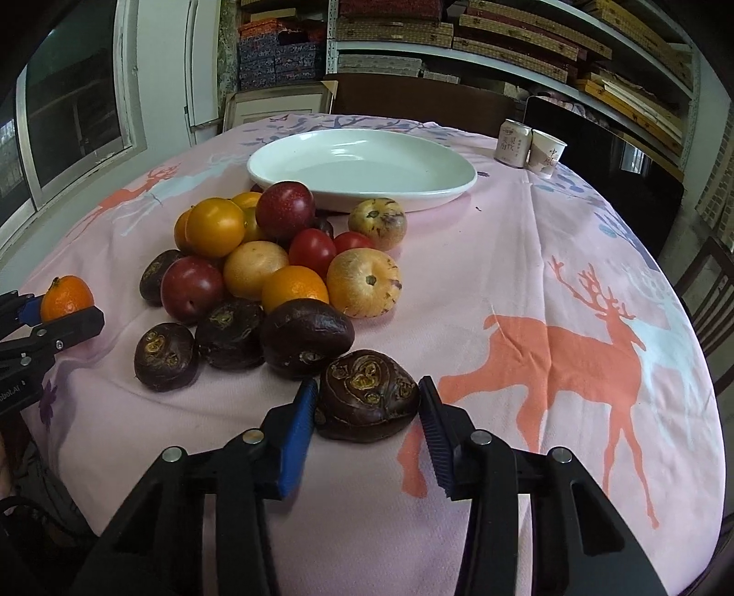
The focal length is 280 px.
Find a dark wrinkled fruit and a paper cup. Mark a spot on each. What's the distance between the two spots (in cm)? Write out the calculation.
Dark wrinkled fruit: pixel (368, 400), depth ≈ 10.4 cm
Paper cup: pixel (546, 150), depth ≈ 37.7 cm
Difference across the image ≈ 46.3 cm
Depth difference = 37.7 − 10.4 = 27.3 cm
Straight-line distance = √(difference across the image² + depth difference²) = √(46.3² + 27.3²) = 53.7 cm
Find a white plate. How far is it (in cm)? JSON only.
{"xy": [347, 166], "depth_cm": 31.6}
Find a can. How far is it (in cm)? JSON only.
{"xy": [513, 141], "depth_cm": 40.1}
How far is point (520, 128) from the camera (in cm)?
38.0
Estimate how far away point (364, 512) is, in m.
0.085
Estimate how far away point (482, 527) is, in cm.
4.4
